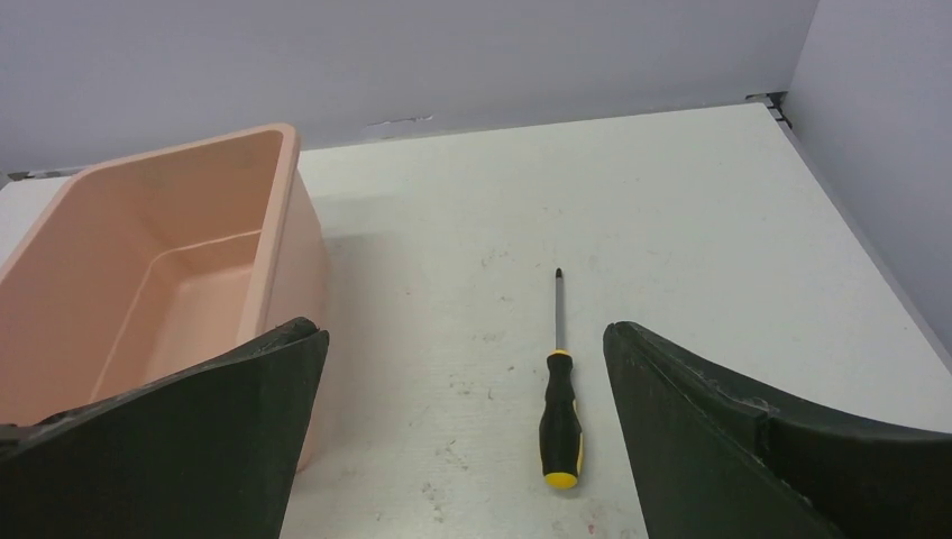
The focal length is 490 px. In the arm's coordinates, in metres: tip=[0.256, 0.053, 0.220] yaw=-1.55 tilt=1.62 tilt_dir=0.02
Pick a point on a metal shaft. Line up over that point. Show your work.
Metal shaft: at (560, 285)
Where the gripper would land: (524, 530)
Gap right in the image: about 0.047 m
Gap up in the image: about 0.201 m
Image right, in the arm's axes = (cos(yaw), sin(yaw)) = (cos(-1.55), sin(-1.55)) = (0.021, -1.000)
Image up, in the arm's axes = (-sin(yaw), cos(yaw)) = (1.000, 0.021)
Move = gap right * image right + gap up * image up = 0.047 * (0.021, -1.000) + 0.201 * (1.000, 0.021) = (0.202, -0.043) m
Goal = tip + move = (0.256, 0.053) + (0.202, -0.043) = (0.458, 0.010) m
Length of the move = sqrt(0.202^2 + (-0.043)^2) = 0.207 m
Lined up before the move (within 0.02 m)? 0.207 >= 0.02, so no
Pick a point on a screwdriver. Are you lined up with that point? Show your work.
Screwdriver: at (560, 427)
Where the gripper would land: (524, 530)
Gap right in the image: about 0.031 m
Gap up in the image: about 0.055 m
Image right, in the arm's axes = (cos(yaw), sin(yaw)) = (cos(-1.55), sin(-1.55)) = (0.021, -1.000)
Image up, in the arm's axes = (-sin(yaw), cos(yaw)) = (1.000, 0.021)
Move = gap right * image right + gap up * image up = 0.031 * (0.021, -1.000) + 0.055 * (1.000, 0.021) = (0.056, -0.030) m
Goal = tip + move = (0.256, 0.053) + (0.056, -0.030) = (0.312, 0.023) m
Length of the move = sqrt(0.056^2 + (-0.030)^2) = 0.064 m
Lined up (within 0.02 m)? 0.064 >= 0.02, so no
